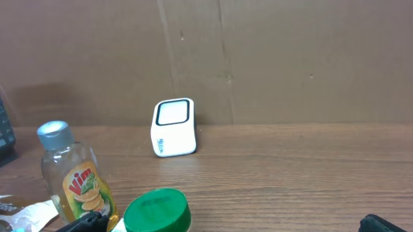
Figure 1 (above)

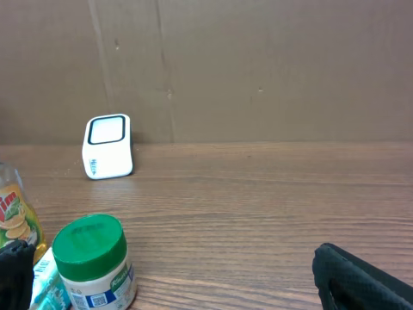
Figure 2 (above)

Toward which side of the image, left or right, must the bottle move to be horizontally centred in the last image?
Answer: right
